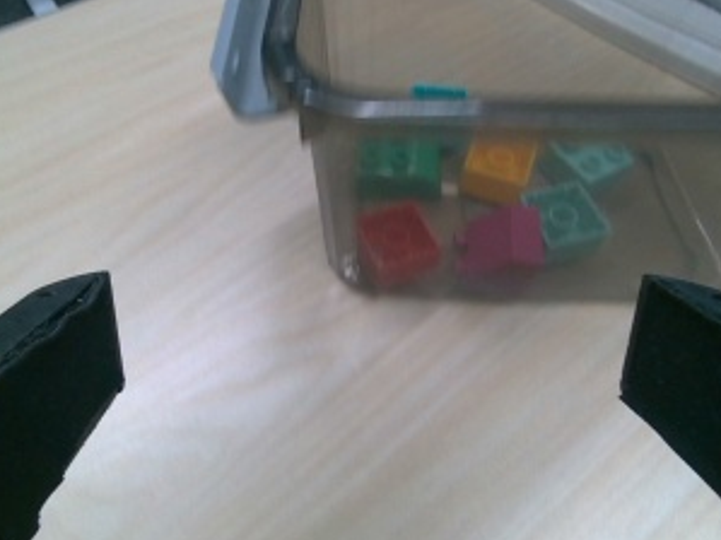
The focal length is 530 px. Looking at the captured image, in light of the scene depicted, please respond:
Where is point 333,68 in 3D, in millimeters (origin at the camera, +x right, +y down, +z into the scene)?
(-15, -110, 285)

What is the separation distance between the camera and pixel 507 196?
18.2 centimetres

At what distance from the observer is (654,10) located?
1.098ft

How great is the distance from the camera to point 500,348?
0.808 feet

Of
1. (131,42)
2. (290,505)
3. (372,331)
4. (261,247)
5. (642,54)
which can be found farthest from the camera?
(131,42)

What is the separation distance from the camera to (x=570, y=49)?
325 millimetres

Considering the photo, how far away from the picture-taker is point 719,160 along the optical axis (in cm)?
16.1

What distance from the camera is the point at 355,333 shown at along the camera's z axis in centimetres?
24.7

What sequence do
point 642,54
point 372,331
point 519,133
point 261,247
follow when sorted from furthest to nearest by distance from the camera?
1. point 642,54
2. point 261,247
3. point 372,331
4. point 519,133

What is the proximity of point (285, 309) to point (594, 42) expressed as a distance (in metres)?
0.265

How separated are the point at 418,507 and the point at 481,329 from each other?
8.6cm

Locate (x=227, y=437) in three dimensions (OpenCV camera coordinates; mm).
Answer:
(-56, 71, 217)

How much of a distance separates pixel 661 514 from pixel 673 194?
125mm

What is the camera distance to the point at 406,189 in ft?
0.596

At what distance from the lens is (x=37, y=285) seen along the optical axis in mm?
253

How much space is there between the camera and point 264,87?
183 mm

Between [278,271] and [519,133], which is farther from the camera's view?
[278,271]

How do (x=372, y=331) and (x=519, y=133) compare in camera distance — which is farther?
(x=372, y=331)

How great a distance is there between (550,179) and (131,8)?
0.372m

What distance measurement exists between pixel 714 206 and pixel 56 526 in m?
0.268

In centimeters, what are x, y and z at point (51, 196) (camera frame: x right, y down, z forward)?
(-17.6, -4.2, 28.5)

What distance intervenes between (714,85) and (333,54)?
23.3 cm
